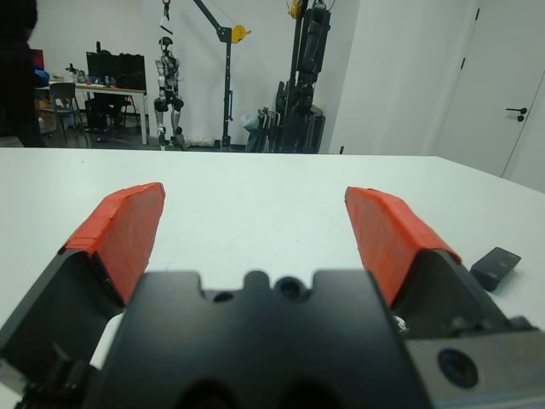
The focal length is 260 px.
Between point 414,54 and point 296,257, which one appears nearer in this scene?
point 296,257

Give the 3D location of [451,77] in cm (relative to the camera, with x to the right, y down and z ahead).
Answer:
(200.0, -140.3, 258.4)

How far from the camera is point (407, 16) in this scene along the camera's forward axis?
7.753 feet

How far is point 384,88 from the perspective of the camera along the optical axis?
2622 millimetres

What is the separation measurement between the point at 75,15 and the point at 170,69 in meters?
1.57

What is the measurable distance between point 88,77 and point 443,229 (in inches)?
178.47

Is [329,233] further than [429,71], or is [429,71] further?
[429,71]

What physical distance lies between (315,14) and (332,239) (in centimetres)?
232.6

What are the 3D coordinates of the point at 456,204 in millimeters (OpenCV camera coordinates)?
(358, -18, 457)

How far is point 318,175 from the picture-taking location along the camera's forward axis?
1.818 ft

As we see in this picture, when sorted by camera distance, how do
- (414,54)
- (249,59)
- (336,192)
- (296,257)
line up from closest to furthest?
(296,257) → (336,192) → (414,54) → (249,59)

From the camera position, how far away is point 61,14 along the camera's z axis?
10.830 ft

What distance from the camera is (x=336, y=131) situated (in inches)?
109.48

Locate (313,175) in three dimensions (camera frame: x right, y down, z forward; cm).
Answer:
(12.5, -8.6, 55.9)

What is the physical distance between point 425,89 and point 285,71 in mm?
1672

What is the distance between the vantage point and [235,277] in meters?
0.25

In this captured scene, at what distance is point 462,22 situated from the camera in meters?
2.38

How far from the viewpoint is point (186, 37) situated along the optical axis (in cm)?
316.4

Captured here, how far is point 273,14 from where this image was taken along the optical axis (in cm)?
311.2

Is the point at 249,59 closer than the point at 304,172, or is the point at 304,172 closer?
the point at 304,172

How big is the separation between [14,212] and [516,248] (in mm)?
662

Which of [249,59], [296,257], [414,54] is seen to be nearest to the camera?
[296,257]

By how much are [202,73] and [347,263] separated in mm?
3688
